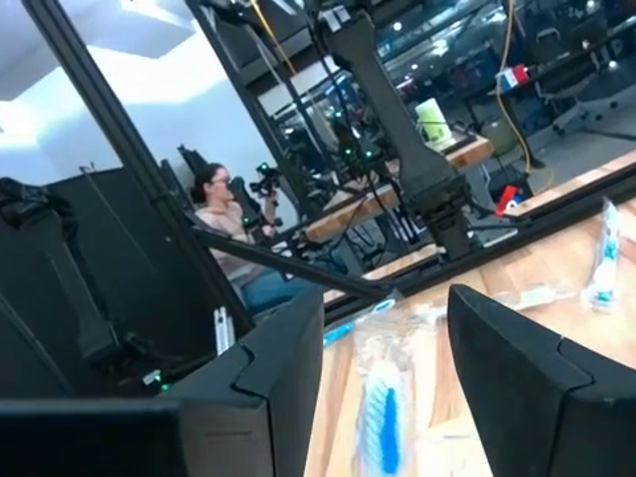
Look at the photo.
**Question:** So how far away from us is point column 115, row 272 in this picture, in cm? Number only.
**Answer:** 305

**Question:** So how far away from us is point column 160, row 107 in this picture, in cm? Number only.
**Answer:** 359

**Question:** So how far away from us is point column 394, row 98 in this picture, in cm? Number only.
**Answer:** 58

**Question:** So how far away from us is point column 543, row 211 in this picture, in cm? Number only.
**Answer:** 60

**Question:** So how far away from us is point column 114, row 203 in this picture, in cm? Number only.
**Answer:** 331

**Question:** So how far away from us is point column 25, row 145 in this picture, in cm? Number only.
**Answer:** 370

